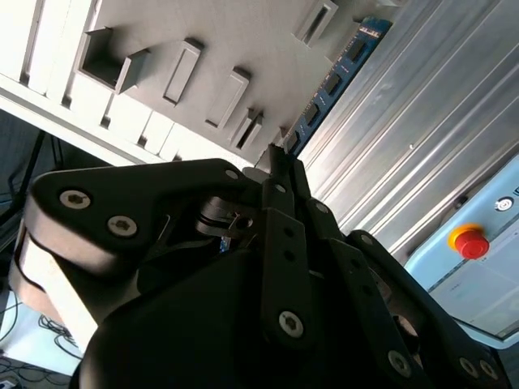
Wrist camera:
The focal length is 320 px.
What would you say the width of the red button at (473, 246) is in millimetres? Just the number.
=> 28
